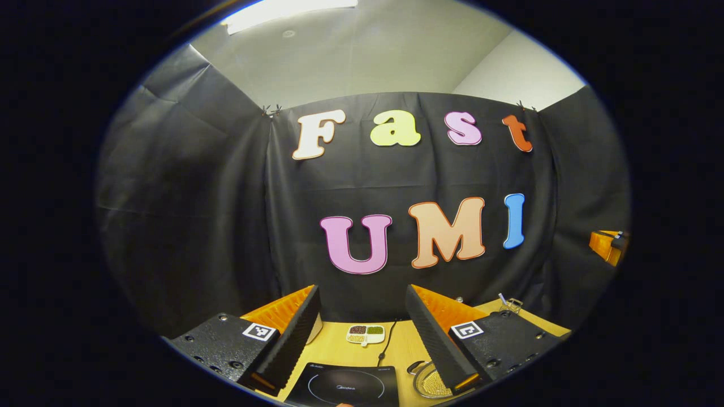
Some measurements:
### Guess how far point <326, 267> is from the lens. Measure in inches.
Close to 29.8 inches.

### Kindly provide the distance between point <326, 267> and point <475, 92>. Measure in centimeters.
Estimated: 246.3 centimeters.

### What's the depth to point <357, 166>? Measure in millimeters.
It's 803 millimeters away.

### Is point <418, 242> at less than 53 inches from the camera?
Yes

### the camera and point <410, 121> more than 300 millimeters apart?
Yes

